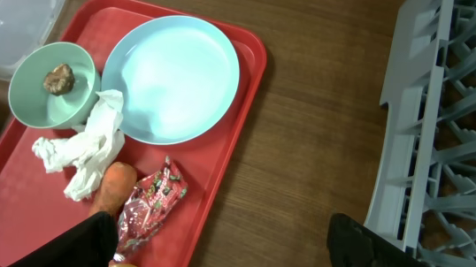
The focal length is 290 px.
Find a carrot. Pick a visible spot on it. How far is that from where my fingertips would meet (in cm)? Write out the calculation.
Where the fingertips would meet: pixel (219, 226), depth: about 9.5 cm
Carrot: pixel (119, 179), depth: about 32.4 cm
Forward = object depth - fingertip depth = 32.4 - 9.5 = 22.9 cm
Right of the fingertips: about -11.3 cm
Down from the fingertips: about 3.1 cm
Distance = sqrt(forward^2 + right^2 + down^2) = sqrt(22.9^2 + (-11.3)^2 + 3.1^2) = 25.7 cm
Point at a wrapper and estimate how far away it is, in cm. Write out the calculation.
Pixel: (161, 188)
Edges: (129, 199), (161, 223)
Span in pixels = sqrt((161 - 129)^2 + (223 - 199)^2) = 40 px
Actual span: about 4.7 cm
Distance from the camera = focal length * actual span / span in pixels = 290 * 4.7 / 40 = 34.1 cm
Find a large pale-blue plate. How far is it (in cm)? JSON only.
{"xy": [172, 70], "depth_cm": 39.6}
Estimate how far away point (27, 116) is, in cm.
37.9
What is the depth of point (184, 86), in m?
0.387
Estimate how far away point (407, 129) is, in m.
0.276
